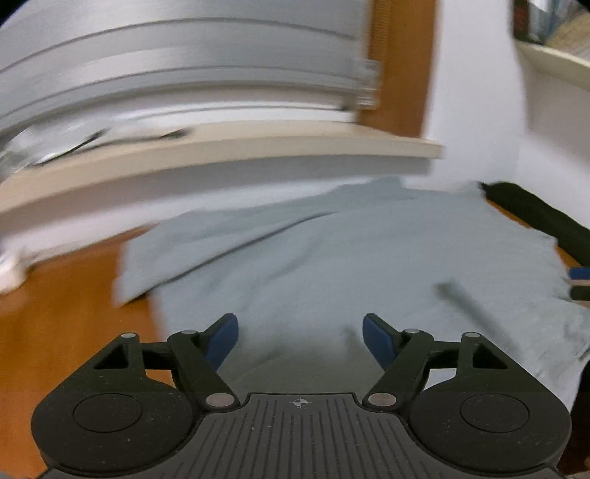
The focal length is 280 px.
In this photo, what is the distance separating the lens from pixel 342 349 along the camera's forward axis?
0.197m

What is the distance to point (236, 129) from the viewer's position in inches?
12.94

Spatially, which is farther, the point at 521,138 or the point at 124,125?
the point at 521,138

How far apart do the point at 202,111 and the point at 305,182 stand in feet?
0.621

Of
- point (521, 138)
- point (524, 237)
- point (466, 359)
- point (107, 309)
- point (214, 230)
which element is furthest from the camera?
point (521, 138)

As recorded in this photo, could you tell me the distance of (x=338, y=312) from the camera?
0.753 ft

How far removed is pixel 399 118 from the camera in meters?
0.396

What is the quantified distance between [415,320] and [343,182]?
0.264 m

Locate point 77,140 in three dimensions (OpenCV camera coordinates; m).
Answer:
(-0.280, -0.140, 0.245)

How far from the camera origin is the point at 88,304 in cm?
20.5

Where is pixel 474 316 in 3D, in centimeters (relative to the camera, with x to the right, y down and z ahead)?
(17.5, 6.6, 23.4)

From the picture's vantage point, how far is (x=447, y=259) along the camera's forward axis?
31.3 cm

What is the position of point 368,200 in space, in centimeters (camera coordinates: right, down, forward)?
(9.7, -7.1, 38.0)

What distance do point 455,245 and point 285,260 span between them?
24.4cm

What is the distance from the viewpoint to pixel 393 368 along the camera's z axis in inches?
2.88

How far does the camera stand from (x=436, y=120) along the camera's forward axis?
43.9 centimetres

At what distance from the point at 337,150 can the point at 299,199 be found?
0.087 meters

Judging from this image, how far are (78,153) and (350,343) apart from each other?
368mm

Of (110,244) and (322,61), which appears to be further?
(322,61)

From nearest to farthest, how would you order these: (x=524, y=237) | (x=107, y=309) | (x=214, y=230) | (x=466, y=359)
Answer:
(x=466, y=359)
(x=107, y=309)
(x=214, y=230)
(x=524, y=237)

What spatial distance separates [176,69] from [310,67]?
0.681ft

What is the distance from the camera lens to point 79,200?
0.259m

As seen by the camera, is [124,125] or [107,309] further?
[124,125]
